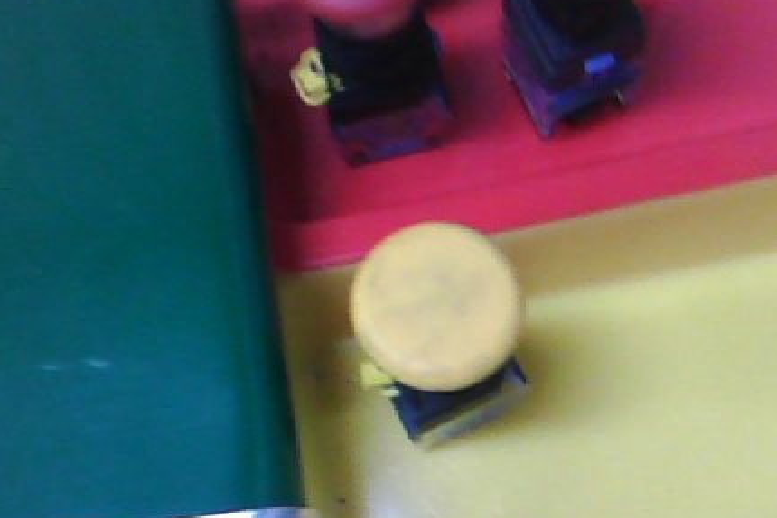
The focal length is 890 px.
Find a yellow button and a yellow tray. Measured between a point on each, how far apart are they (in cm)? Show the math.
Yellow button: at (436, 298), depth ≈ 19.4 cm
Yellow tray: at (712, 439), depth ≈ 25.3 cm
Offset in the image plane ≈ 9.1 cm
Depth offset = 25.3 - 19.4 = 5.9 cm
Distance = √(offset in the image plane² + depth offset²) = √(9.1² + 5.9²) = 10.8 cm
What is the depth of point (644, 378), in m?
0.260
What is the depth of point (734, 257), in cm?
26.4
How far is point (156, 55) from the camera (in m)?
0.227
